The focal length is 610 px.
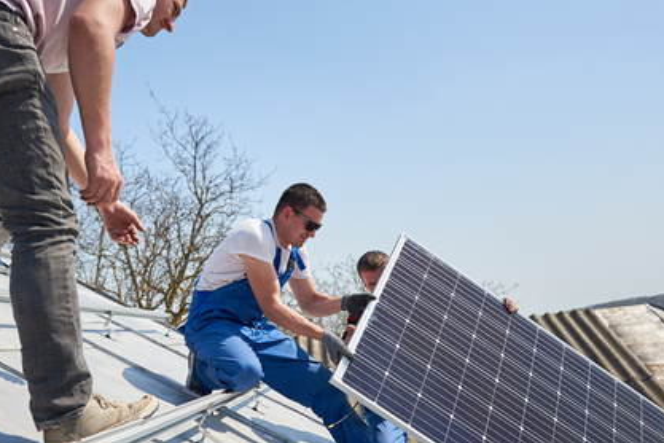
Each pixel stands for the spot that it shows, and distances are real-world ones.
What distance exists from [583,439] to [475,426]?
951mm

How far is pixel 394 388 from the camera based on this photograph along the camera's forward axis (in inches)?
122

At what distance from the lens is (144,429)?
1.84 metres

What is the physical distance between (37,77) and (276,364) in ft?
8.06

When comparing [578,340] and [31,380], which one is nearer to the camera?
[31,380]

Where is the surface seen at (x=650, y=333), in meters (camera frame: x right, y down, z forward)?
(5.91, 2.11, 11.34)

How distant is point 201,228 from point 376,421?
58.7 ft

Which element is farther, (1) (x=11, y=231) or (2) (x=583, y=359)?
(2) (x=583, y=359)

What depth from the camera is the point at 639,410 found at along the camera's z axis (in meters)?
4.53

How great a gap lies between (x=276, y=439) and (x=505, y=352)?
1.76 metres

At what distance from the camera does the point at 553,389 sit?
4.09 meters

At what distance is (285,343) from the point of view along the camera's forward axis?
3.95 m

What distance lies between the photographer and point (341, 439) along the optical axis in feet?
11.6

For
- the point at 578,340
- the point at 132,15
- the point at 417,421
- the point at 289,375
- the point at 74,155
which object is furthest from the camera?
the point at 578,340

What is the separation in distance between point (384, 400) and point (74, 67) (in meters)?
2.00

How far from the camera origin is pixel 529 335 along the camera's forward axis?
4.59 meters

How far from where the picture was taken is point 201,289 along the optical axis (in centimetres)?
420

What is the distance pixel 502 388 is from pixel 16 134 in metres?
3.11

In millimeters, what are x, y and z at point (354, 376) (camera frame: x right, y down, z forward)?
(110, 769, 2941)

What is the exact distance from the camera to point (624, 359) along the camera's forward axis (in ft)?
34.7

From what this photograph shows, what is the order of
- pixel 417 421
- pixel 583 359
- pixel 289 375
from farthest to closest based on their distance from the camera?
pixel 583 359 → pixel 289 375 → pixel 417 421

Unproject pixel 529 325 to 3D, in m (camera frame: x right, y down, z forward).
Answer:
(1.53, 0.82, 4.70)
